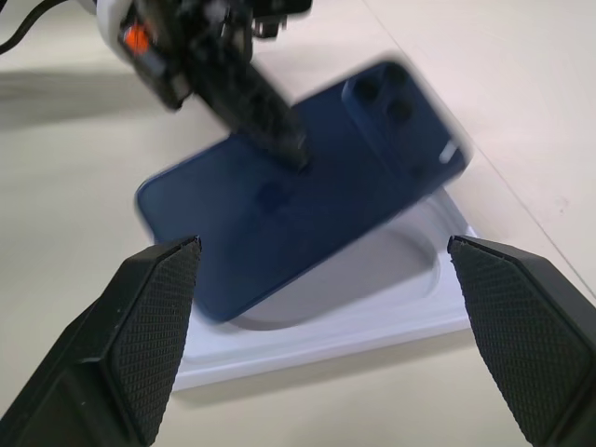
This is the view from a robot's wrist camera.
In camera coordinates, the spot at (116,19) has a depth of 16.1 cm.
Between the spot at (531,406) and the spot at (256,69), the greater distance from the camera belongs to the spot at (256,69).
Comparing the spot at (547,427) with the spot at (268,347), the nearer to the camera is the spot at (547,427).
